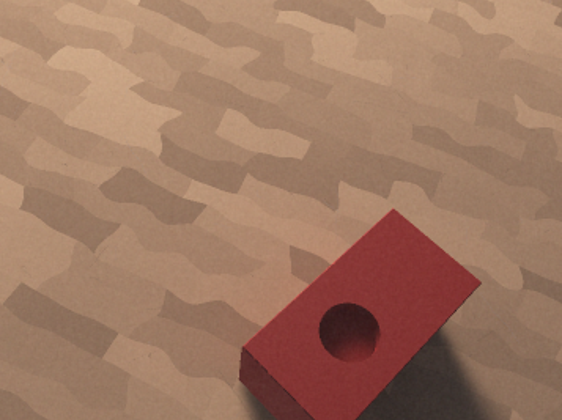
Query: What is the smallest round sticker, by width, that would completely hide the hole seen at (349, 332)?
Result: Around 0.026 metres
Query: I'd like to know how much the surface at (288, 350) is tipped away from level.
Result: Around 0 degrees
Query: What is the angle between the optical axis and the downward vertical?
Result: Around 31 degrees
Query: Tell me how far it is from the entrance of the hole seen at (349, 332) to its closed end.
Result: Around 0.009 metres
